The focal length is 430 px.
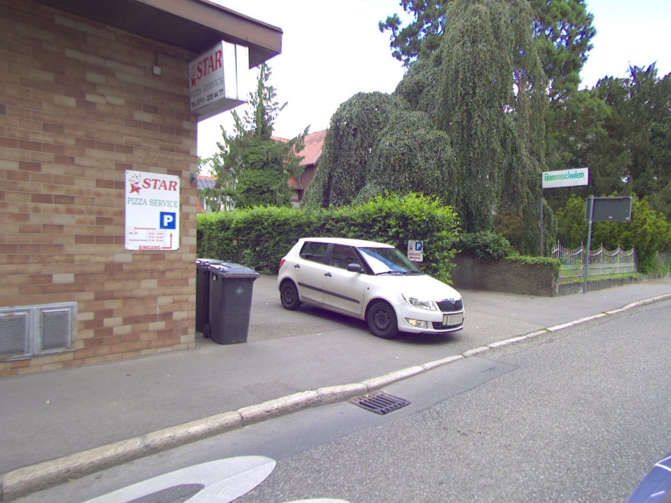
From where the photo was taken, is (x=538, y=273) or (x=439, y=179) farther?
(x=538, y=273)

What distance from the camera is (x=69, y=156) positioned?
15.0ft

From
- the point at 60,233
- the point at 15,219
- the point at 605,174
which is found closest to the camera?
the point at 15,219

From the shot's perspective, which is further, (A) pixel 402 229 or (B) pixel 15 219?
(A) pixel 402 229

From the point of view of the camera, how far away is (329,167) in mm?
13951

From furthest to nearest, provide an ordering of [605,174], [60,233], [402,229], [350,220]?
[605,174], [350,220], [402,229], [60,233]

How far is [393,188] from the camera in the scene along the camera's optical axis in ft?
40.6

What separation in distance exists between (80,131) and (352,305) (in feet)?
15.5

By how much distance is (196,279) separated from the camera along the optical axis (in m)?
6.56

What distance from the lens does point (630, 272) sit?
19.1m

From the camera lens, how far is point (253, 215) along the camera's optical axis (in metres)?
16.1

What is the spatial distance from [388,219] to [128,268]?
724 centimetres

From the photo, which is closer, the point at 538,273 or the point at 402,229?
the point at 402,229

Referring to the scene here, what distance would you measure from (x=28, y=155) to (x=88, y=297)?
153 centimetres

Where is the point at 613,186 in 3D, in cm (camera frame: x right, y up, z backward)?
(1659, 376, -2659)

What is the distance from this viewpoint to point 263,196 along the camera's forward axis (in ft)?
105

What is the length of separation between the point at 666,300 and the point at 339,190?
11096 millimetres

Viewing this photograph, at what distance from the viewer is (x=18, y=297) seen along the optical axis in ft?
14.1

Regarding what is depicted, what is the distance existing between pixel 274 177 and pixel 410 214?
23.0 metres

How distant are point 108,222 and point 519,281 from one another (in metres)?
12.7

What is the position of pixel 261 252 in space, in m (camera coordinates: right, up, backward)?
(-2.77, -0.04, -16.18)

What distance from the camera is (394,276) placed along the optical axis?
7.18 m

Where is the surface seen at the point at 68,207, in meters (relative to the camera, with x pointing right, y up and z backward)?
(-2.88, 0.46, -4.59)
